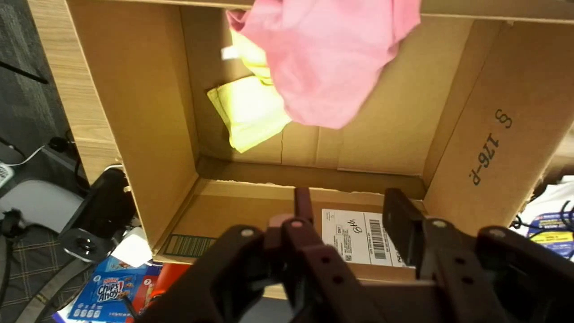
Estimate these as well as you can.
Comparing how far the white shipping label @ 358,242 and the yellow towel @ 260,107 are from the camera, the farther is the yellow towel.
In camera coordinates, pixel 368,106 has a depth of 0.590m.
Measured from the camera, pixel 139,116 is 0.413m away.
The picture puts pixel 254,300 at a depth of 0.119m.
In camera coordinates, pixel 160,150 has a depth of 0.478m.
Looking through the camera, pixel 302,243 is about 0.112m away.
